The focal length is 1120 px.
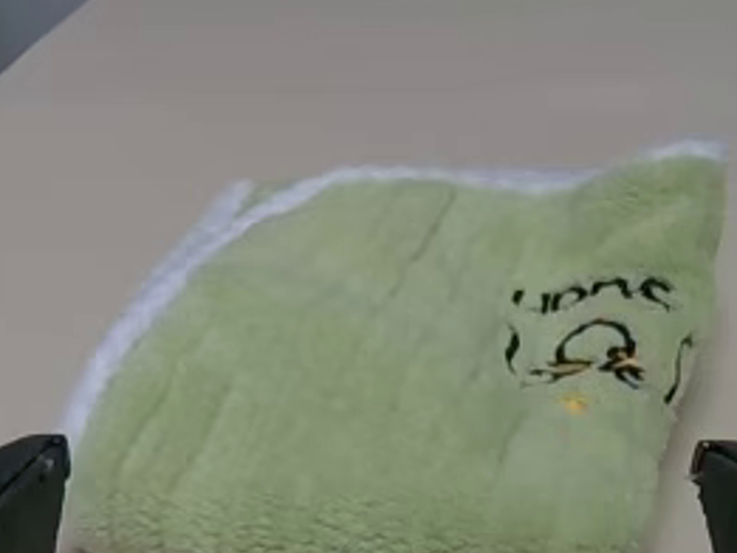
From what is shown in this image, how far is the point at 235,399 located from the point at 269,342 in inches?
0.66

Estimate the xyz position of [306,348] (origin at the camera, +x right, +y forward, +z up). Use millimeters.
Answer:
(-14, 244, -16)

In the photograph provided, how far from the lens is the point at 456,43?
57.1 cm

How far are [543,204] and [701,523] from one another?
97 mm

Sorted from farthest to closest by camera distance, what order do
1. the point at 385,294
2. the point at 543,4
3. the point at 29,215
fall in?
the point at 543,4 → the point at 29,215 → the point at 385,294

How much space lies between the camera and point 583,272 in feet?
0.935

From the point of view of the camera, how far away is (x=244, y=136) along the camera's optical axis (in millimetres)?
478

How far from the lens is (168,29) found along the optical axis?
24.78 inches

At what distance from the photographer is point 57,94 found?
545 mm

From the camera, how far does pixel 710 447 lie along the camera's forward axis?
0.392 feet

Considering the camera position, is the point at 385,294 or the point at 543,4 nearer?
the point at 385,294

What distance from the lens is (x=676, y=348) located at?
259mm

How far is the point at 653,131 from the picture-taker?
457 mm

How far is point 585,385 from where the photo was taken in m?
0.243

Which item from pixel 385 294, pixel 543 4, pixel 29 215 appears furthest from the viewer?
pixel 543 4

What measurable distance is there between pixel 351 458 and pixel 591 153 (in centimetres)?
25.1

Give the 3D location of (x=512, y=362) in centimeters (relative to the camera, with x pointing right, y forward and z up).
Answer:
(3.2, 25.4, -2.0)

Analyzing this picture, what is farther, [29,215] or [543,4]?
[543,4]

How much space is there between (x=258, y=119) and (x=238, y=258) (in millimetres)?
228

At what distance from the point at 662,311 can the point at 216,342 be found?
105mm

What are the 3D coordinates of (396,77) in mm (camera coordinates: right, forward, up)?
(13, 530, 92)

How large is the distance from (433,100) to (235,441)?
0.980ft
